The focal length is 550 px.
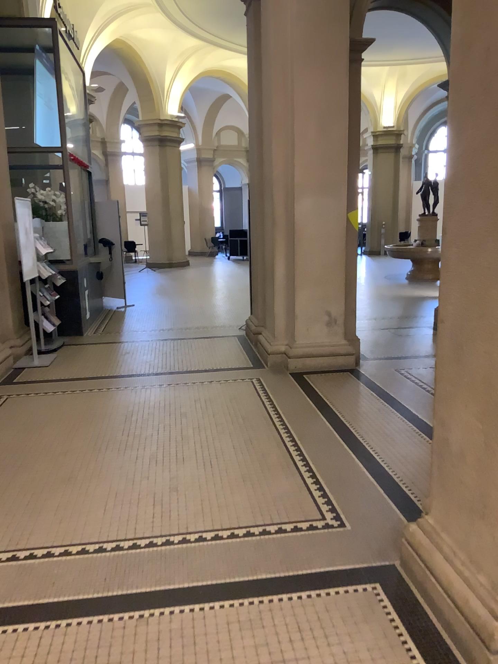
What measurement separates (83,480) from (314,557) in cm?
154

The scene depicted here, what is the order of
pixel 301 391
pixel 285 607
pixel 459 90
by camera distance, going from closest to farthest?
pixel 459 90 < pixel 285 607 < pixel 301 391

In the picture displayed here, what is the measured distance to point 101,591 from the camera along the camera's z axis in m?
2.34

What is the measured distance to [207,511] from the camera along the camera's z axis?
296cm

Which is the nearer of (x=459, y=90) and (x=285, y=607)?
(x=459, y=90)

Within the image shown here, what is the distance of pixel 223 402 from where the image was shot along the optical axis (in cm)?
467

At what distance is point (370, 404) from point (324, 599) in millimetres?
2450

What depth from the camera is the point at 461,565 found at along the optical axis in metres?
2.01

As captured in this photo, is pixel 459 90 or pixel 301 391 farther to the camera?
pixel 301 391

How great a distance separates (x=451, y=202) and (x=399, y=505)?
1714mm

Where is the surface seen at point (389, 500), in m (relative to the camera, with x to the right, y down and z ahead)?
(0.77, 0.96, 3.02)

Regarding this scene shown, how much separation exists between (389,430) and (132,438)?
6.09 ft

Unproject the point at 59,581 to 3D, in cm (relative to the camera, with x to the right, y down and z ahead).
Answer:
(-82, 112, 241)

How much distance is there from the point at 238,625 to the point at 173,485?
47.8 inches

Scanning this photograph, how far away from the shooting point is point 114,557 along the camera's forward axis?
8.41 ft

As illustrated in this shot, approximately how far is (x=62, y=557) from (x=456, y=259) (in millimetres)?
2174

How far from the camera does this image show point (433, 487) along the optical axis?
219 cm

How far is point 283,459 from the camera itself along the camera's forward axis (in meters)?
3.57

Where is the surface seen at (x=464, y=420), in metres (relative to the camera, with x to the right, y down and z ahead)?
(0.80, 0.35, 2.03)

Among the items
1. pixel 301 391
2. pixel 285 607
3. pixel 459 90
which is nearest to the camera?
pixel 459 90

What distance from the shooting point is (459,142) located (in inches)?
76.2

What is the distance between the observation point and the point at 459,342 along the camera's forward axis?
2.04m
